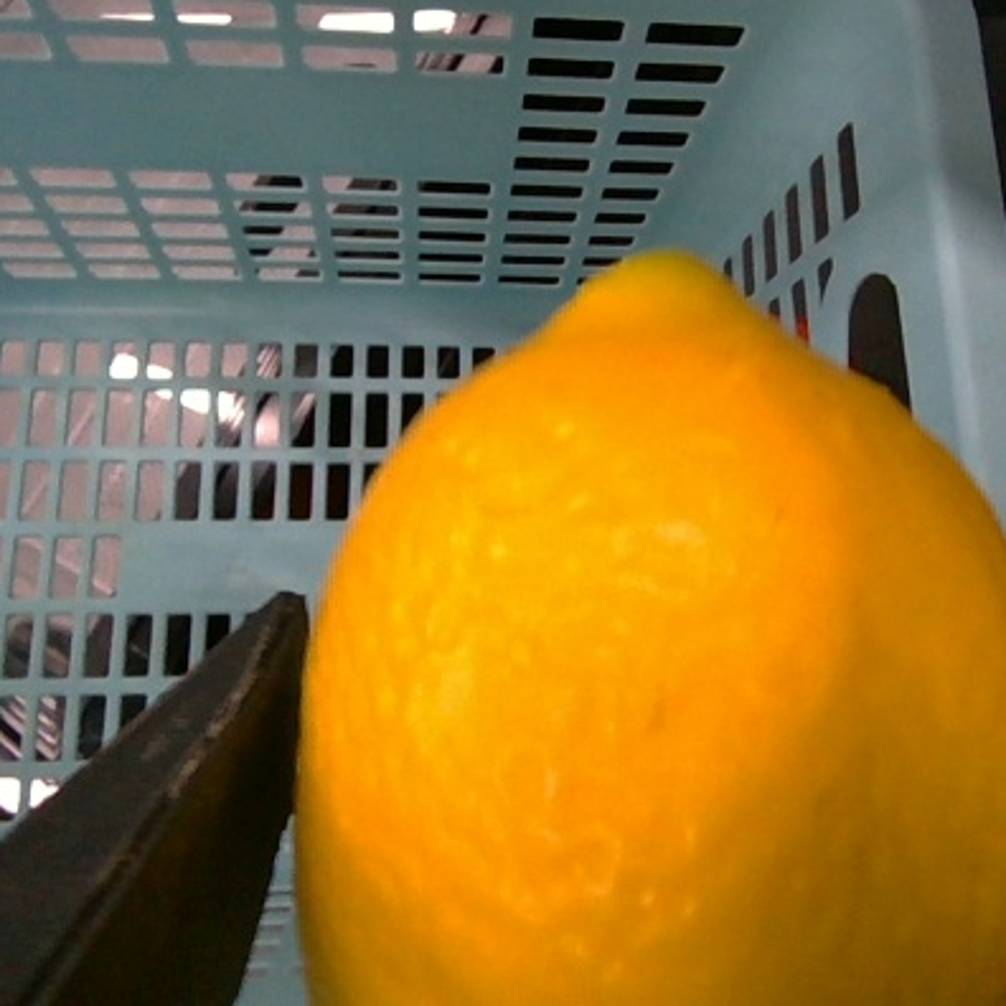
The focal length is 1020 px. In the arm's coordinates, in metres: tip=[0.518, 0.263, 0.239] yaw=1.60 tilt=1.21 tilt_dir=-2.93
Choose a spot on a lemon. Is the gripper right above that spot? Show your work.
Lemon: at (684, 654)
Going straight down, the gripper lands at: (623, 635)
Gap right in the image ≈ 0.016 m
Gap up in the image ≈ -0.016 m
Image right, in the arm's axes = (cos(yaw), sin(yaw)) = (cos(1.60), sin(1.60)) = (-0.029, 1.000)
Image up, in the arm's axes = (-sin(yaw), cos(yaw)) = (-1.000, -0.029)
Move = gap right · image right + gap up · image up = 0.016 · (-0.029, 1.000) + (-0.016) · (-1.000, -0.029) = (0.016, 0.016) m
New position = tip + move = (0.518, 0.263) + (0.016, 0.016) = (0.534, 0.279) m
Length of the move = √(0.016² + 0.016²) = 0.023 m
Lined up (within 0.02 m)? 0.023 ≥ 0.02, so no
